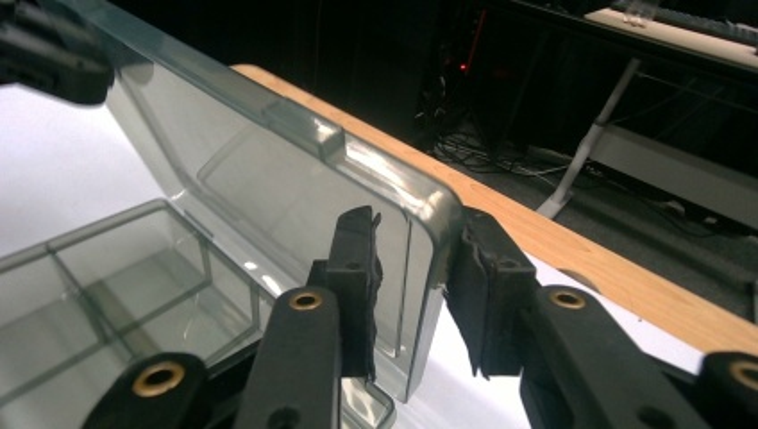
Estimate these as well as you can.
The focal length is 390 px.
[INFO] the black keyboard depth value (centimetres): 96.7
